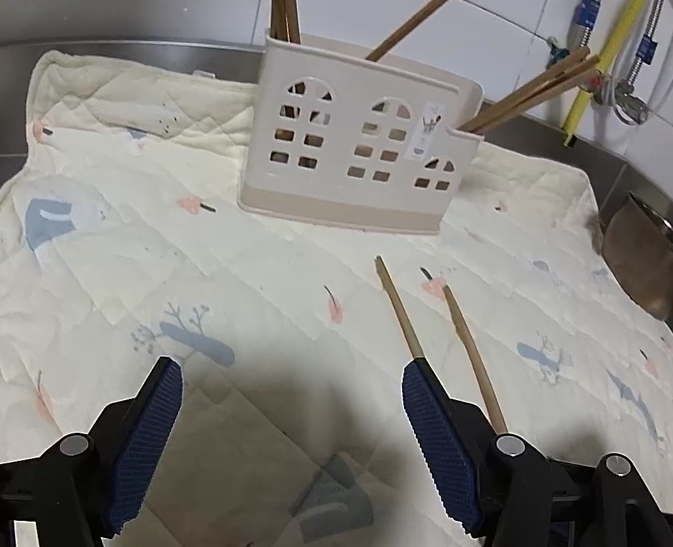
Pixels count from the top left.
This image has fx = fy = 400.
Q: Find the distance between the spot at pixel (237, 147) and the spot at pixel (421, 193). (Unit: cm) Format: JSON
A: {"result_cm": 17.4}
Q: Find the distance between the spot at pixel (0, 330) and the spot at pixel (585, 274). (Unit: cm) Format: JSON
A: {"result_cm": 55.2}
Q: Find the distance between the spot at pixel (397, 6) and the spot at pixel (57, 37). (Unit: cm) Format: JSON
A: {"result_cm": 34.4}
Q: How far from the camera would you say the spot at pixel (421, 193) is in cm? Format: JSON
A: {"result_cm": 34.1}
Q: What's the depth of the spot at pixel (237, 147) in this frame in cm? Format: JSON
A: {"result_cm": 35.8}
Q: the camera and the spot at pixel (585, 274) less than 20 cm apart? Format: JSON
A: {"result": false}
